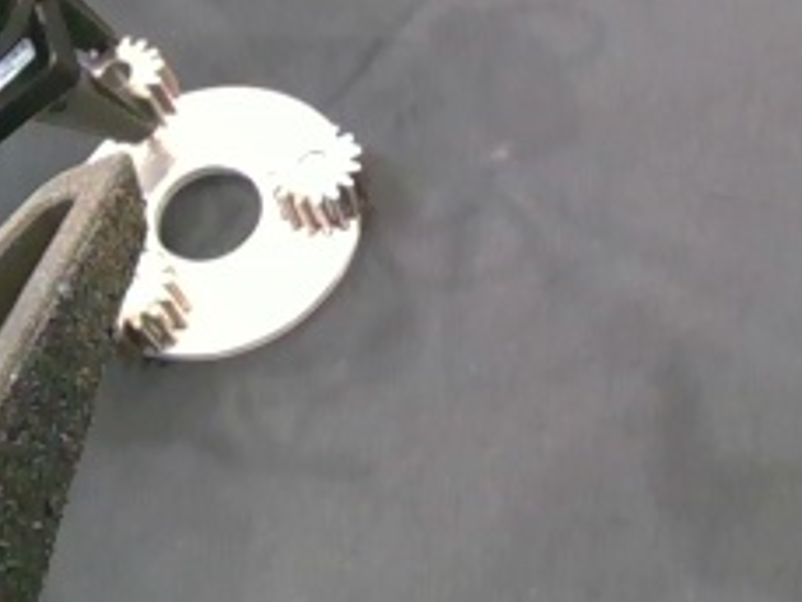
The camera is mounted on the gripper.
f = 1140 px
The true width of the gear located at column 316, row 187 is 3.7 cm.
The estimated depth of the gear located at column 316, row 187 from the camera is 49.2 cm.
